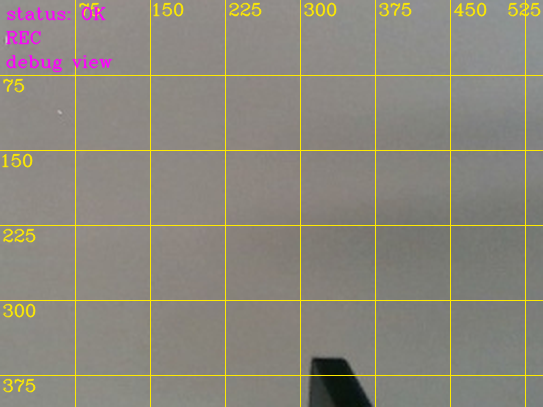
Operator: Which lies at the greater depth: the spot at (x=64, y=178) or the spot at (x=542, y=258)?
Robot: The spot at (x=542, y=258).
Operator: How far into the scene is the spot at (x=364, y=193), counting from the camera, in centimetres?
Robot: 59.5 cm.
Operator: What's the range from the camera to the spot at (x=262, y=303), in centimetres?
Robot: 60.9 cm.
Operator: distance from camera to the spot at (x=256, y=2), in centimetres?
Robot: 53.7 cm.
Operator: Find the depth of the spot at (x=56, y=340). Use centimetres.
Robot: 59.1 cm.
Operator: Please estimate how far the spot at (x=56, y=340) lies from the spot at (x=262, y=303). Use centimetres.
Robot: 17.1 cm.
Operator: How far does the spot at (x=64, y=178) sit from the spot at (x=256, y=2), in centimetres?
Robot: 20.1 cm.
